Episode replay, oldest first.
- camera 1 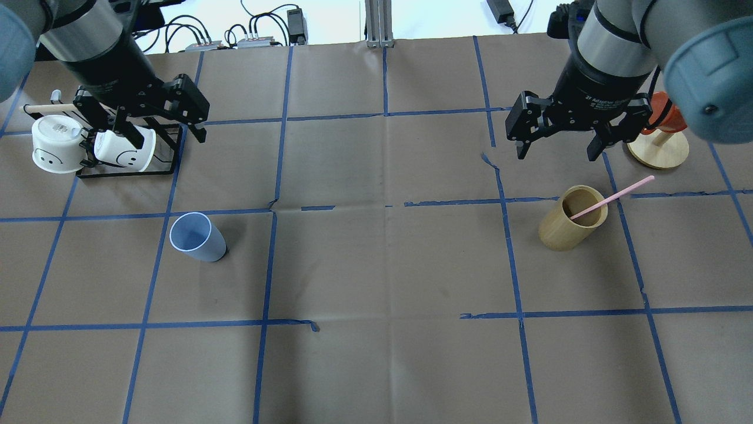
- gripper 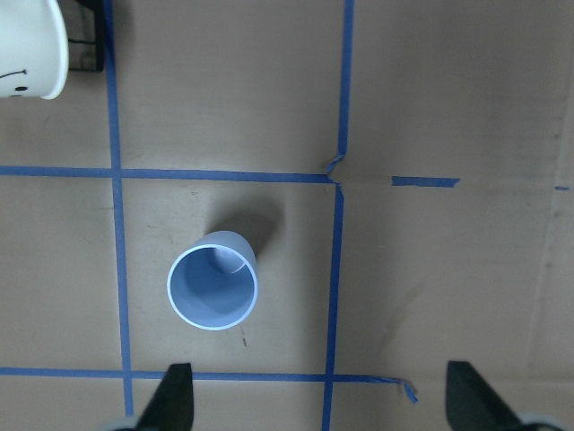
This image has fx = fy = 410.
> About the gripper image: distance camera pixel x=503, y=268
0.472 meters
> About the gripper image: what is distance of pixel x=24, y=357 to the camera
0.480 meters
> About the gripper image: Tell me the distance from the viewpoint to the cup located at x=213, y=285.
0.438 meters
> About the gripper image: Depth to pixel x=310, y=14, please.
0.411 meters
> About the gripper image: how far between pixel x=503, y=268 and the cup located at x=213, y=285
0.325 meters
